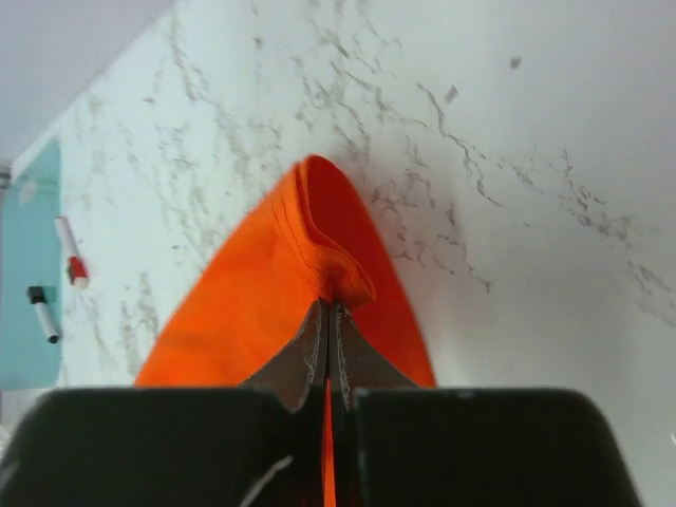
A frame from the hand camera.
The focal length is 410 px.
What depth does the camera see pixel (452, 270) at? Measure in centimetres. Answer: About 17.1 cm from the camera.
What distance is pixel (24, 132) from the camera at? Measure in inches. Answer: I'd say 21.4 in.
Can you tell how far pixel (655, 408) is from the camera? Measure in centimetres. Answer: That's 12.7 cm.
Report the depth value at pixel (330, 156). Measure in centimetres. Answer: Estimated at 21.9 cm.
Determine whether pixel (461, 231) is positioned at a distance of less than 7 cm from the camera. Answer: No.
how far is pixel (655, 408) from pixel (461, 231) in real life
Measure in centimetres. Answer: It comes to 8.6 cm.
